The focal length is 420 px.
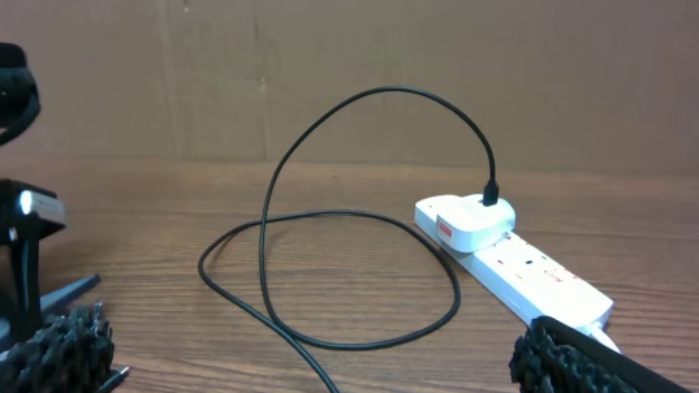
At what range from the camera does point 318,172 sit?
607 mm

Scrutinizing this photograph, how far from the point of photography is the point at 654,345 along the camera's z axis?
1.095ft

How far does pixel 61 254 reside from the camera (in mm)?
425

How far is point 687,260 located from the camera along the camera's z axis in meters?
0.43

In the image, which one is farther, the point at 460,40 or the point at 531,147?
the point at 531,147

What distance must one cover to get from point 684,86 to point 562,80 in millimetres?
147

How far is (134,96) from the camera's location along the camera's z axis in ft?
2.00

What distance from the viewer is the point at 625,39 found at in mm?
534

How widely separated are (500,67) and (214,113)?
40.5 centimetres

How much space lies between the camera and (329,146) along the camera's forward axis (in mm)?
626

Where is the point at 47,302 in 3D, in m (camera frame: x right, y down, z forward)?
(-0.224, 0.079, 0.300)

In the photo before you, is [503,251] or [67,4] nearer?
[503,251]

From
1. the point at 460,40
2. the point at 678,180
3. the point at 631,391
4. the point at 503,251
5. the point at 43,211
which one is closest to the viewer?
the point at 631,391

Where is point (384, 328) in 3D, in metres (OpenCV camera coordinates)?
(0.027, 0.105, 0.343)

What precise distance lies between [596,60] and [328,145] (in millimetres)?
366

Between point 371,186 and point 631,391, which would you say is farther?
point 371,186

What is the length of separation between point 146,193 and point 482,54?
47.9 cm

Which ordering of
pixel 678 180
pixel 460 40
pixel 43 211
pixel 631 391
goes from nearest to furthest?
pixel 631 391 < pixel 43 211 < pixel 460 40 < pixel 678 180

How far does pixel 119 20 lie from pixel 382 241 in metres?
0.47

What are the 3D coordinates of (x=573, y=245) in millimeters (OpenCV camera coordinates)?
(229, 50, 449)

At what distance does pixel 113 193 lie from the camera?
1.799ft

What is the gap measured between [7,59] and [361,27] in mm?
391

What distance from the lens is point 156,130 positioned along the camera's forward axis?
2.075 feet
